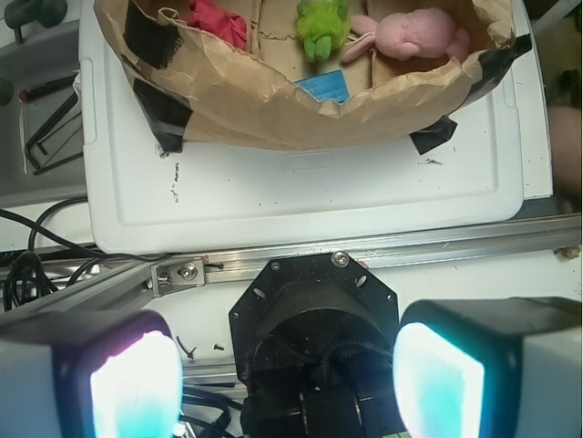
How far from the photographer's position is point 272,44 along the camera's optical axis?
25.9cm

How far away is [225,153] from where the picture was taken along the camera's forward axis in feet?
0.90

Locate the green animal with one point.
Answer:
(321,26)

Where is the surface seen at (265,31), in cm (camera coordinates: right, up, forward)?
(-1.0, 16.9, 25.8)

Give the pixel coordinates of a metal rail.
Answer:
(383, 251)

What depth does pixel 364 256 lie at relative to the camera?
27.3 cm

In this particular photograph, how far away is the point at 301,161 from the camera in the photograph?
0.893 ft

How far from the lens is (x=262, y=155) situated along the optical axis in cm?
27.4

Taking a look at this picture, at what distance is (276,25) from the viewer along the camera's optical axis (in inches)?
10.16

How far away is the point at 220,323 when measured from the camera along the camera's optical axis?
0.29m

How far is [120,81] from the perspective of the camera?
276mm

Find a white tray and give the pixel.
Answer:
(301, 186)
